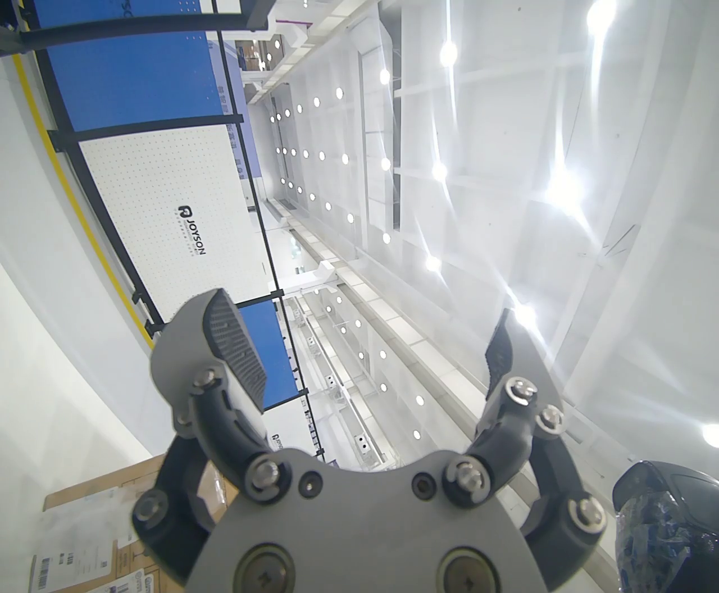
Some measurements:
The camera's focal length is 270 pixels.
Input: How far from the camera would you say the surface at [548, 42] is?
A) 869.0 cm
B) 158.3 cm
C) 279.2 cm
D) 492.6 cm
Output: C
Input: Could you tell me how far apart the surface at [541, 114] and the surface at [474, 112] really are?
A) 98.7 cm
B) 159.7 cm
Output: A
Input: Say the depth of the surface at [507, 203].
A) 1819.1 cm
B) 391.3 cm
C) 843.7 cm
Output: B
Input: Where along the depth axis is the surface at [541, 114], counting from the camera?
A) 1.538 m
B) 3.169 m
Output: B
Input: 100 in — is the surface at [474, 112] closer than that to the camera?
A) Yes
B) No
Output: B
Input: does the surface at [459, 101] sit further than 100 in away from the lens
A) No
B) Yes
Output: B
